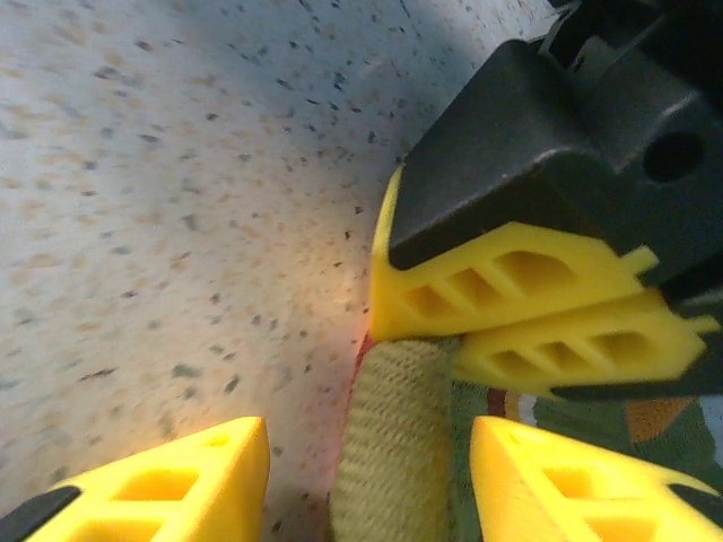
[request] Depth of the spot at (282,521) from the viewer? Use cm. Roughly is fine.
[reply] Its depth is about 10cm.
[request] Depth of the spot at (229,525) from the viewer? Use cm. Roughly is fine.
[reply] Its depth is about 7cm.
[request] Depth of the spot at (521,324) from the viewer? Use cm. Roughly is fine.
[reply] Its depth is about 8cm.
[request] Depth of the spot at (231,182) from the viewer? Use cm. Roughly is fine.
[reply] Its depth is about 10cm.
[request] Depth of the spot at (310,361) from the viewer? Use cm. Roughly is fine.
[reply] Its depth is about 11cm.
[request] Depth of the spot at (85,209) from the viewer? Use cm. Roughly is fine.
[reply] Its depth is about 9cm.
